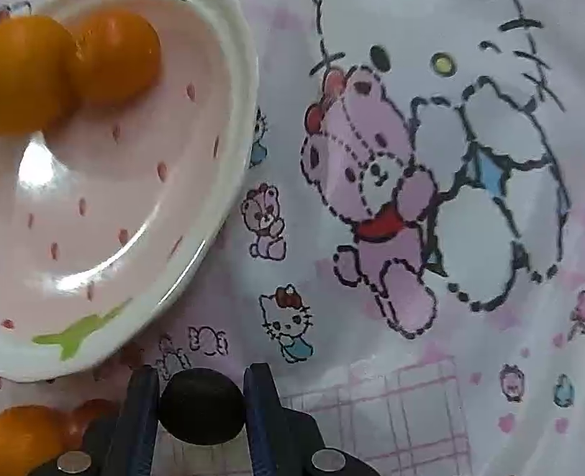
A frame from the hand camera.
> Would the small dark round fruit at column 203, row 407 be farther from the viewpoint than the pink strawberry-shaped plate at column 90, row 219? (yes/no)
no
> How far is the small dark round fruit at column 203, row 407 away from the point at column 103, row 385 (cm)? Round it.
7 cm
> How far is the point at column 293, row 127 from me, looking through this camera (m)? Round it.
0.15 m
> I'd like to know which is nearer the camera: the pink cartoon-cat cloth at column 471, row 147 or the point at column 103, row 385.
the pink cartoon-cat cloth at column 471, row 147
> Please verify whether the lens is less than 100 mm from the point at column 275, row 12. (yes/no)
no
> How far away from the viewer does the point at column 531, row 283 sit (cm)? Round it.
11 cm
